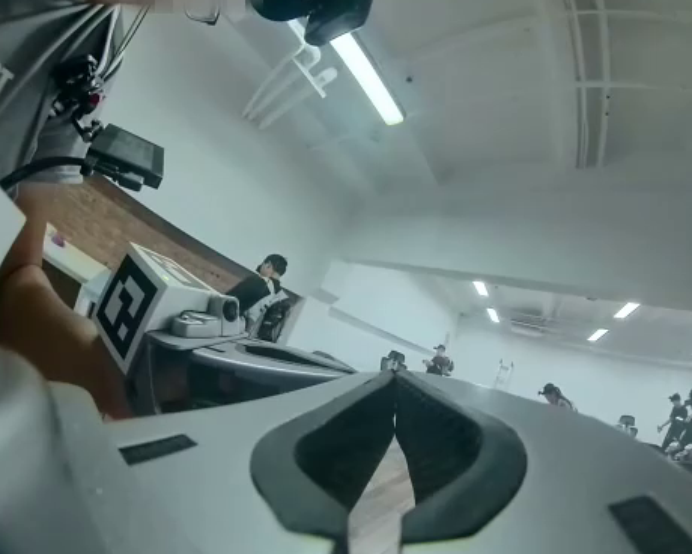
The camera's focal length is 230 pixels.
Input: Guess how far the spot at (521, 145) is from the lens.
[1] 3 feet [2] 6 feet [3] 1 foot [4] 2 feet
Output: 2
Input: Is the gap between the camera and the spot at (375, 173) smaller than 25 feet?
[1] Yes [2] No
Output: 1
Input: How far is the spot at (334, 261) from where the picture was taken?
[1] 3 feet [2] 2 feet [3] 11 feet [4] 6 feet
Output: 3
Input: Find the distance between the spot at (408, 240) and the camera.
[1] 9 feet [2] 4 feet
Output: 1
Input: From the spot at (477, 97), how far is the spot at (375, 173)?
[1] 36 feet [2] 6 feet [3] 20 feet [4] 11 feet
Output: 2
